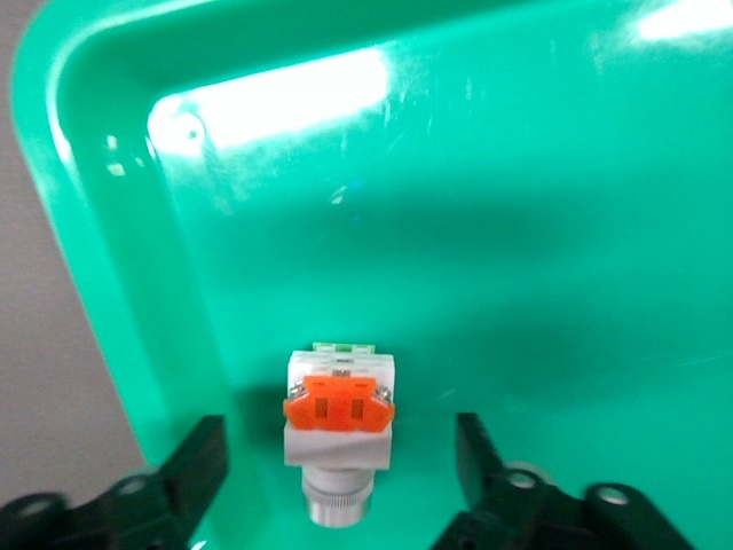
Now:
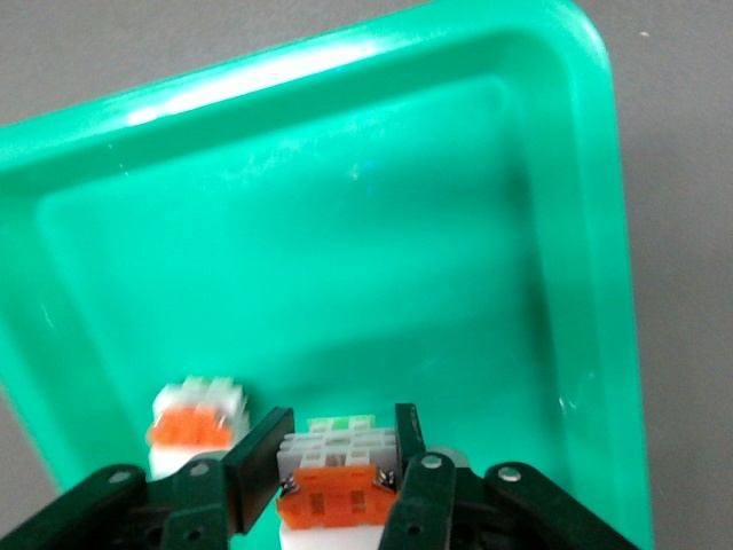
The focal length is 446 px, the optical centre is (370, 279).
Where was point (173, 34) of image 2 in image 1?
out of view
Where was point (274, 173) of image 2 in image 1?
[461, 74]
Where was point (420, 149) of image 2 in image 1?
[646, 50]
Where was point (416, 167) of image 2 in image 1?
[637, 74]
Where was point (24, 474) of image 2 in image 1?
[94, 457]
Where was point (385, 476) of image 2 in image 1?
moved
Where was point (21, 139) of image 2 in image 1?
out of view
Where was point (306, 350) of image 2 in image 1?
[471, 303]
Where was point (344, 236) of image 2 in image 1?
[537, 158]
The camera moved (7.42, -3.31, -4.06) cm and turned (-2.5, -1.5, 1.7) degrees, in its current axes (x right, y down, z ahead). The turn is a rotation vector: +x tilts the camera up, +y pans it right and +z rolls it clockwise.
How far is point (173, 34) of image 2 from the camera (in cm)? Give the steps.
Same point in image 1: out of view, so can't triangulate
Depth by eye ≈ 17.5 cm
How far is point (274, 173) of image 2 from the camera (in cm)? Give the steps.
Same point in image 1: (461, 74)
Lens distortion: small
With the camera's turn undone = (461, 74) rotated by (2.5, 1.5, -1.7) degrees = (469, 46)
Parallax in x = 469 - 274 = 195 px
Pixels from centre = 469 - 370 = 99 px
Depth = (focal length · move right - pixels from centre · move ahead) / parallax = (446 · 7.42 - 99 · (-4.06)) / 195 = (3309.32 - (-401.94)) / 195 = 3711.26 / 195 = 19.0 cm
